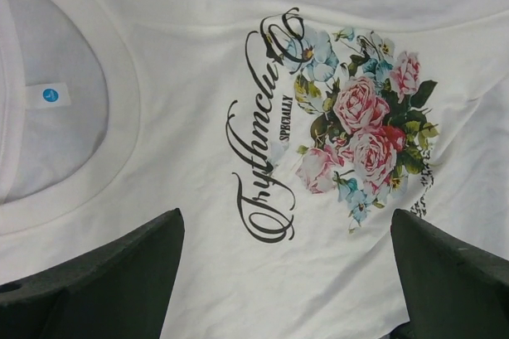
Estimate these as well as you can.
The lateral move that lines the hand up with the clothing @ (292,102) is 0.4 cm to the right.
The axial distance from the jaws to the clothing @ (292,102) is 18.7 cm.
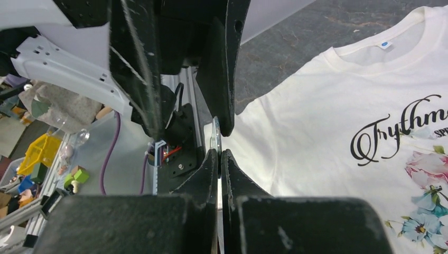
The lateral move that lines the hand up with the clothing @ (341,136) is 18.4 cm to the right.
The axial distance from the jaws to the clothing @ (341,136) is 13.0 cm.
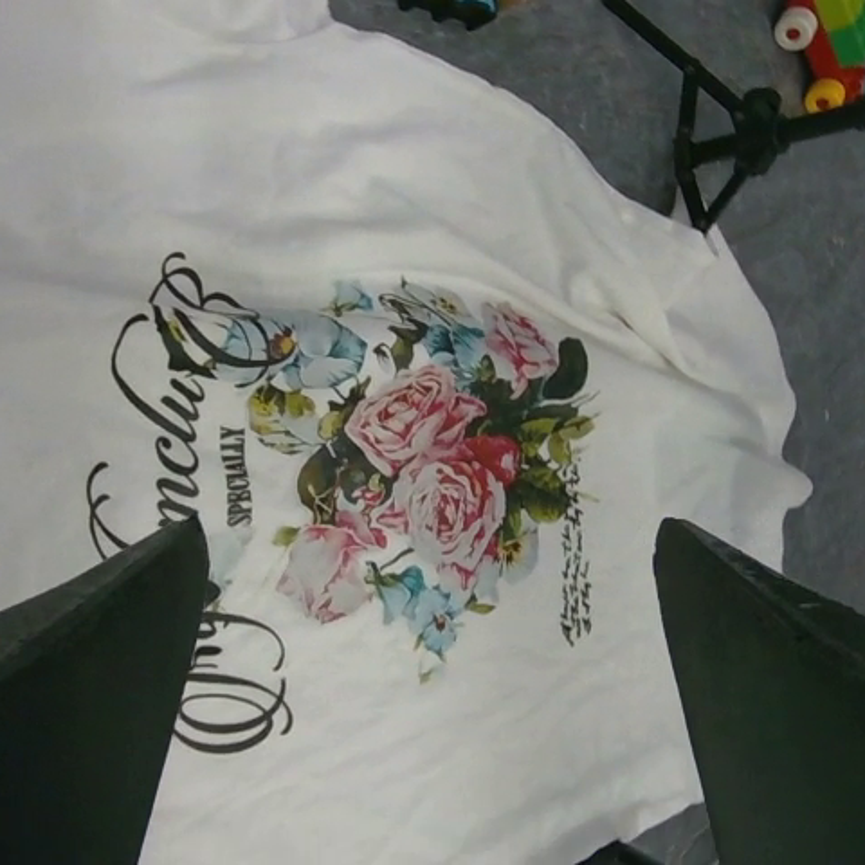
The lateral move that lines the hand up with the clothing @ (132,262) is 11.3 cm to the left.
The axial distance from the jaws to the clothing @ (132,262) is 15.7 cm.
